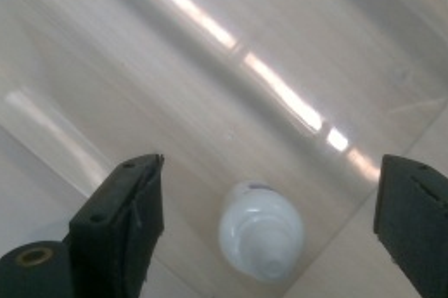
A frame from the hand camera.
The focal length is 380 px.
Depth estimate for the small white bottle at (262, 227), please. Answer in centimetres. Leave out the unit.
18.5
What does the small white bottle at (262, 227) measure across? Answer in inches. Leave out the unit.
1.7
